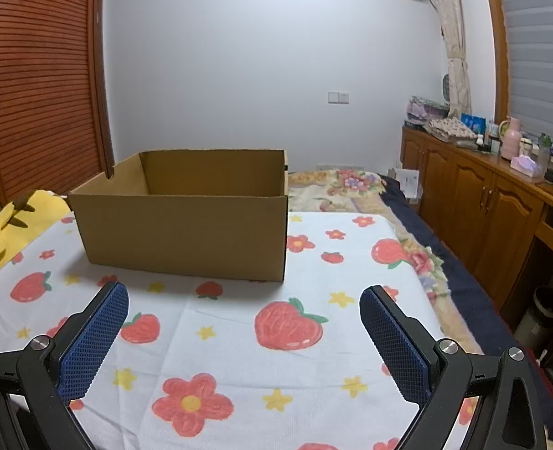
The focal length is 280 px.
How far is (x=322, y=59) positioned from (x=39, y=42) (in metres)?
1.881

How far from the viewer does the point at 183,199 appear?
0.306 meters

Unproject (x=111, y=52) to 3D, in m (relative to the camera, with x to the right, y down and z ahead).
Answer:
(-1.370, -1.454, 1.739)

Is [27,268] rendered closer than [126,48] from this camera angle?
Yes

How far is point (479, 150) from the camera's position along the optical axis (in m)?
1.340

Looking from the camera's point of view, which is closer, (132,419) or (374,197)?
(132,419)

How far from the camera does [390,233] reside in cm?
47.3

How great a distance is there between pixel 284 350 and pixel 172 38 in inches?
90.93

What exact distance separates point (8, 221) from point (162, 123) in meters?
1.752

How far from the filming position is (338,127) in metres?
2.131

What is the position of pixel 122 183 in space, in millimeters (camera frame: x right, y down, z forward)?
(-278, -73, 449)

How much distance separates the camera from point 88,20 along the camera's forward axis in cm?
84.9

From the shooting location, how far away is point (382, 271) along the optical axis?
0.383 metres

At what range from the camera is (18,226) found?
56.0 centimetres

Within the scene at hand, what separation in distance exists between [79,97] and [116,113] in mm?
1221

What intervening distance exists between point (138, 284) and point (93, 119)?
1.188m

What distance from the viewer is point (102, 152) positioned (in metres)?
1.194

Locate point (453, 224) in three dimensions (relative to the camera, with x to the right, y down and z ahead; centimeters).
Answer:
(111.2, 1.7, 150.0)

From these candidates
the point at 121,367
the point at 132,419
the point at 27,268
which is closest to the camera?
the point at 132,419

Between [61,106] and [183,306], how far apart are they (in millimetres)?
1106

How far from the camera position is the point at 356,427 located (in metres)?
0.187

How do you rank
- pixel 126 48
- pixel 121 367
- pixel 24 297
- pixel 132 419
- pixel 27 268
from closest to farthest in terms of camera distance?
pixel 132 419
pixel 121 367
pixel 24 297
pixel 27 268
pixel 126 48

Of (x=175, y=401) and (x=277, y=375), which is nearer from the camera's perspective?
(x=175, y=401)
